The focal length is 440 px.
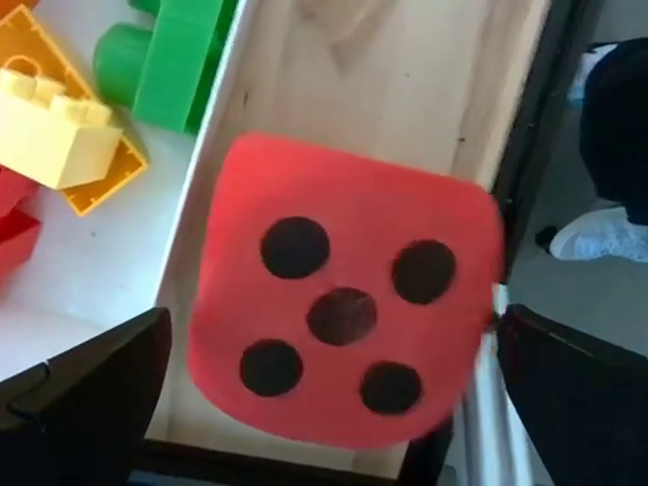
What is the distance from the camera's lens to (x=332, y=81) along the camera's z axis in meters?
0.172

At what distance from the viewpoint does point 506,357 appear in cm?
10.2

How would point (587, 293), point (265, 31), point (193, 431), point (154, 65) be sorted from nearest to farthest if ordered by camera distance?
point (154, 65), point (265, 31), point (193, 431), point (587, 293)

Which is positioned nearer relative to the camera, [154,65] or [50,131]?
[50,131]

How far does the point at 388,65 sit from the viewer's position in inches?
6.80

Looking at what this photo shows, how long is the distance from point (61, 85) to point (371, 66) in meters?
0.111

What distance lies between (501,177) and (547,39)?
2.14 inches

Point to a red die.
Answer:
(343,313)

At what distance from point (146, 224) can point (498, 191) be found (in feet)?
0.479

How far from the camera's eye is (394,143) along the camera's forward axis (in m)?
0.180

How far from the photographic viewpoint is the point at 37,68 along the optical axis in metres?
0.137

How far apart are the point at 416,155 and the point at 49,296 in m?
0.164

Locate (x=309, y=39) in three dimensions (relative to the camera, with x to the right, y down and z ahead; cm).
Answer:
(-0.6, -7.8, 16.7)

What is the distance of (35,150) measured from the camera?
0.112 meters

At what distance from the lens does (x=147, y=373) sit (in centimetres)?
9.0

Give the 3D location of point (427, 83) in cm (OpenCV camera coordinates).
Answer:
(4.0, -6.3, 17.6)

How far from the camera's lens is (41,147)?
11.2 cm

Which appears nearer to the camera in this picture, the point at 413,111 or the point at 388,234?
the point at 388,234
